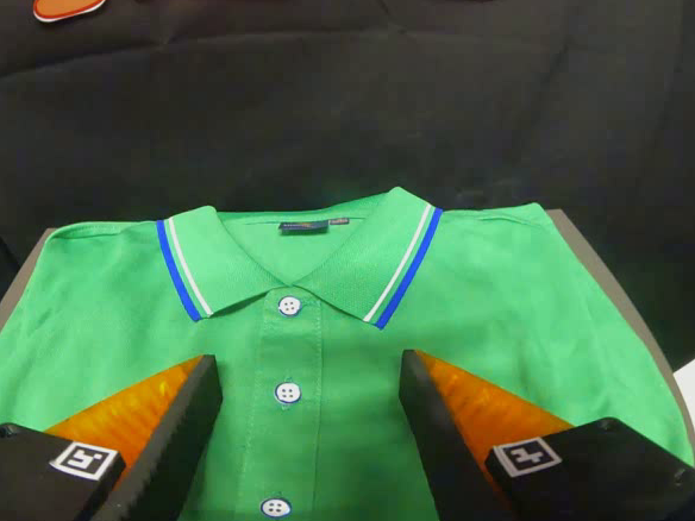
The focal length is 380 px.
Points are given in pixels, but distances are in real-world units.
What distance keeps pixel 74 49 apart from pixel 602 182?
1.056 m

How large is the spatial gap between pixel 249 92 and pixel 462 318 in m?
0.474

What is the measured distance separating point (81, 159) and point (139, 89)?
0.190 m

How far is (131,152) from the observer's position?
0.520 meters

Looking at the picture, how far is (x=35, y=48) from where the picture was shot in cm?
33.2

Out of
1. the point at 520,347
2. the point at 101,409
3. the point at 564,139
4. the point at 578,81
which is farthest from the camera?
the point at 564,139

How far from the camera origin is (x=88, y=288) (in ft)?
0.557

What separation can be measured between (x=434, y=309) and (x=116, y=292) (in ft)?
0.513

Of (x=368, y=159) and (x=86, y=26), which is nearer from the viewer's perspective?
(x=86, y=26)

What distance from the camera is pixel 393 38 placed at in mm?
446

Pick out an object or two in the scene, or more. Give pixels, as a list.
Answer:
- folded green polo shirt (314,327)

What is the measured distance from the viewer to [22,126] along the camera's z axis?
430mm

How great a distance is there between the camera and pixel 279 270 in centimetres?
18.6

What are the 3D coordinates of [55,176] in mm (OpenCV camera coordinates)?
(-522, -150, 523)

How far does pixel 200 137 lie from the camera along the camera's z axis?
52.5cm

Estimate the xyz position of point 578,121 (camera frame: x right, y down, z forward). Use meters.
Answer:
(0.460, -0.281, 0.596)

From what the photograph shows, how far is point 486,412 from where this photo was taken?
0.104 m

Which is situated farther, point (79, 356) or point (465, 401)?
point (79, 356)
